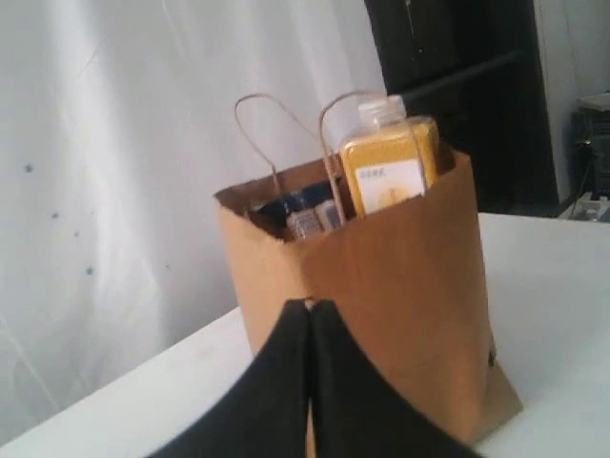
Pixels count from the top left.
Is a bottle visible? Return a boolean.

true

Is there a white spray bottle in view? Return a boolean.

false

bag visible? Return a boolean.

true

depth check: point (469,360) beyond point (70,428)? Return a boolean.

false

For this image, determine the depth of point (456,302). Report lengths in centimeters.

39.1 cm

